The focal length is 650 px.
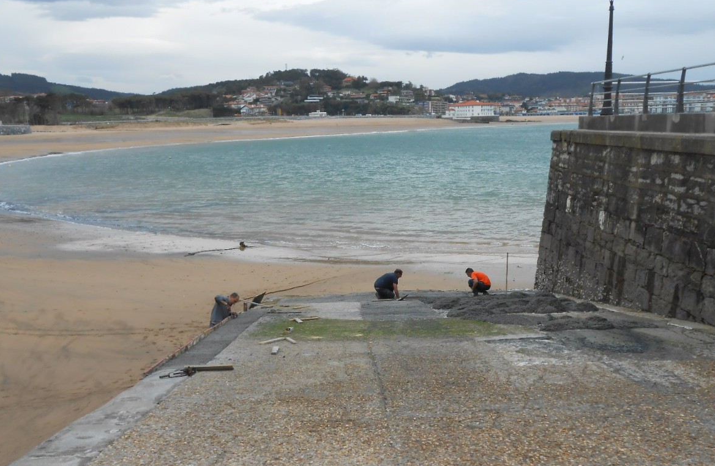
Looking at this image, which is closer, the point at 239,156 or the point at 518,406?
the point at 518,406

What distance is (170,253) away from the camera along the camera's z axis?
1888cm

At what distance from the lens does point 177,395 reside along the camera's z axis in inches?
233

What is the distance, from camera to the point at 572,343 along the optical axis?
6986 millimetres

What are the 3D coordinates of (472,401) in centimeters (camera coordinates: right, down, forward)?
(96, 141, 542)

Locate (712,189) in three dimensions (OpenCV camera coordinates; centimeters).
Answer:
(412, -51, 747)

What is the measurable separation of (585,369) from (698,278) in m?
2.61

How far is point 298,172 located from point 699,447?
4565 centimetres

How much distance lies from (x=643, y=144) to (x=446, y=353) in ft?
14.6

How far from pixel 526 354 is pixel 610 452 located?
2210mm

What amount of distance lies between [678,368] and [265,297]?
8840mm

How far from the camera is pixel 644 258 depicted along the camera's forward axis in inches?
354

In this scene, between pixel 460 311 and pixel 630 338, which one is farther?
pixel 460 311

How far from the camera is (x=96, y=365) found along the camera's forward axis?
9.60 meters

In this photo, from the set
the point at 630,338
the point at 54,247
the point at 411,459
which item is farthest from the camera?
the point at 54,247

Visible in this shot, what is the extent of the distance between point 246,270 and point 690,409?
501 inches

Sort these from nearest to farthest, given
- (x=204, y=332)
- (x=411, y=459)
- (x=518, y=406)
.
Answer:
(x=411, y=459) < (x=518, y=406) < (x=204, y=332)

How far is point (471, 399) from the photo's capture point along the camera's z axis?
5463 millimetres

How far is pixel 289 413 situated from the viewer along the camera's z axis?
536 centimetres

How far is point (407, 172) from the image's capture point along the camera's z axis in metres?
49.5

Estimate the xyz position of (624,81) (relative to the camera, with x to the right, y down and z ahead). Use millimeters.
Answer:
(4598, -2601, 11082)

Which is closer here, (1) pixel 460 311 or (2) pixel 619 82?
(1) pixel 460 311

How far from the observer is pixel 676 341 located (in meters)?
6.80
